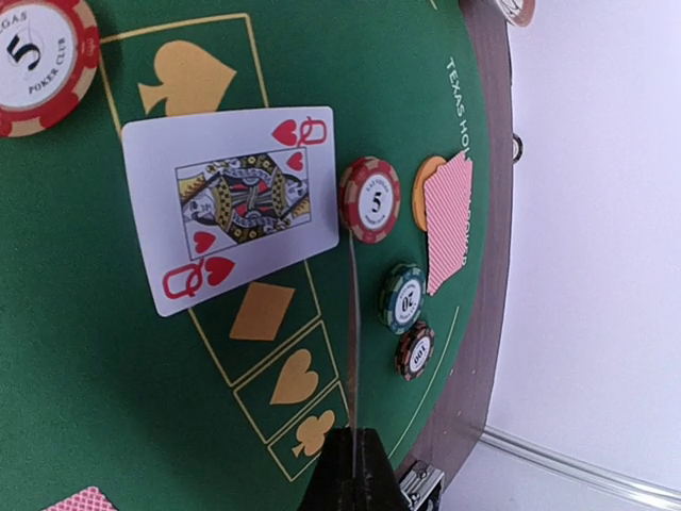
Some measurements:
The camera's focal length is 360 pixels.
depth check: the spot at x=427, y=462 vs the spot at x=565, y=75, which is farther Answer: The spot at x=427, y=462.
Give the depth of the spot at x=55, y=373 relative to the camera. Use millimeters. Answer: Around 82 mm.
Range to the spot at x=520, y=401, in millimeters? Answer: Around 544 mm.
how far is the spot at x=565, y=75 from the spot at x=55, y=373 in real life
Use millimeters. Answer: Around 458 mm.
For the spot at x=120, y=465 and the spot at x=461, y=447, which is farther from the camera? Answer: The spot at x=461, y=447.
